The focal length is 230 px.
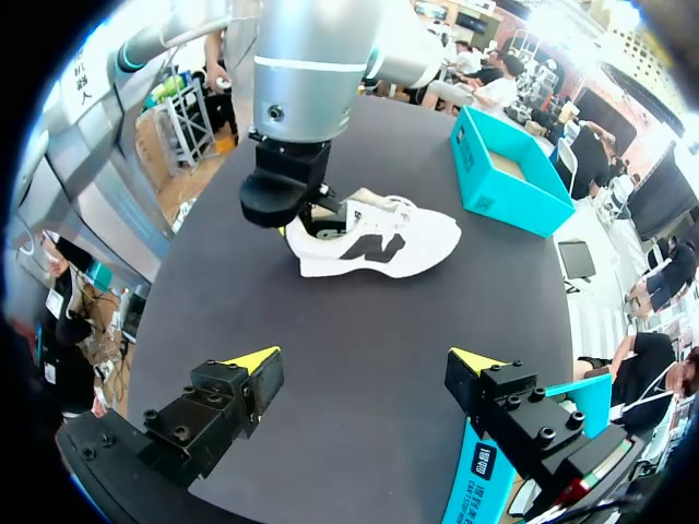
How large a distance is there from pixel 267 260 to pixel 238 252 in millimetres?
64

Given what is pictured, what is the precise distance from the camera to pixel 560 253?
1.664ft

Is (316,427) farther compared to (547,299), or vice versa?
(547,299)

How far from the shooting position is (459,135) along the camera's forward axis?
56.8cm

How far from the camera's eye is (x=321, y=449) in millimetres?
262

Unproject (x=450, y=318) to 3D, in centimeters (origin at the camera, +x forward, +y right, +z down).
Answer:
(38.0, 15.0, 8.7)

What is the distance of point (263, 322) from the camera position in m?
0.340

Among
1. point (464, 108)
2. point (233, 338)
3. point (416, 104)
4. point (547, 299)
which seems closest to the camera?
point (233, 338)

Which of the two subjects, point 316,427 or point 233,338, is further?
point 233,338

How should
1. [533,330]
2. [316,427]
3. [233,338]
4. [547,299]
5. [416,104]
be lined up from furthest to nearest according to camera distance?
1. [416,104]
2. [547,299]
3. [533,330]
4. [233,338]
5. [316,427]

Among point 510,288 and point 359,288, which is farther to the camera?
point 510,288

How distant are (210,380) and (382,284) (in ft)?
1.132

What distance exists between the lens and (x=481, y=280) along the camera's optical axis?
424 millimetres

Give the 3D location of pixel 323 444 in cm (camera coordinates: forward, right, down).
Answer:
(26.6, -6.2, 26.4)

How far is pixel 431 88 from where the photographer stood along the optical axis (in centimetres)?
174.8

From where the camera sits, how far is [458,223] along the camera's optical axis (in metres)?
0.482

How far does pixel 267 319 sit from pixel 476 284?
1.281ft

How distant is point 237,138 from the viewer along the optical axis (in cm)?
167.0

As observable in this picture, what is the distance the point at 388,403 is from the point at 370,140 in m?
0.642

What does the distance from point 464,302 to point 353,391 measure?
0.251 m

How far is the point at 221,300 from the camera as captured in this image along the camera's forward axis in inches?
13.52

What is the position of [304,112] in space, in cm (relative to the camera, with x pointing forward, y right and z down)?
(15.2, -5.0, -12.7)

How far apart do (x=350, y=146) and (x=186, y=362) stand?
2.063 feet
